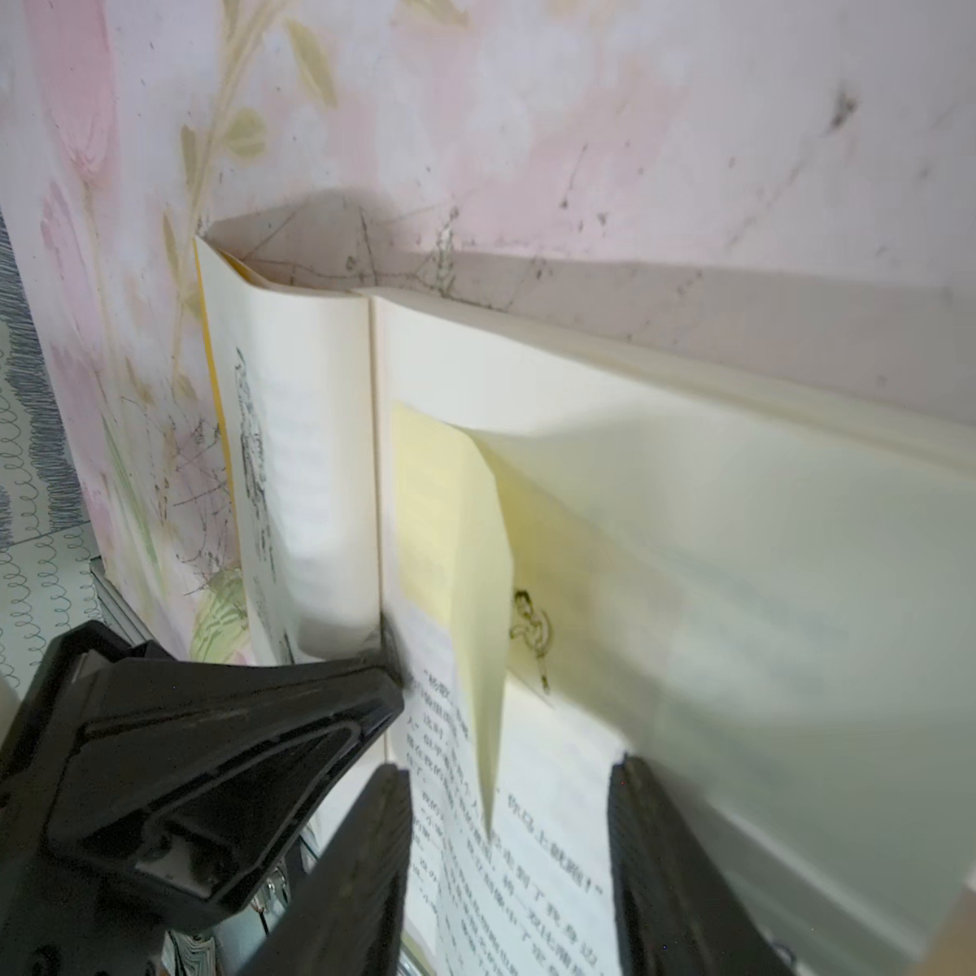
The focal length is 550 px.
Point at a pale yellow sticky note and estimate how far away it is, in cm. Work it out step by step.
Position in the image: (454, 546)
Opposite edges: (435, 420), (490, 810)
Apparent size = √((490 - 435)² + (810 - 420)²) = 394 px
Real size ≈ 9.4 cm
Distance from the camera = focal length × real size / apparent size = 550 × 9.4 / 394 = 13.1 cm
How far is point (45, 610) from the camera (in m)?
0.558
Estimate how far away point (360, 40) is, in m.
0.129
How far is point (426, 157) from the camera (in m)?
0.125
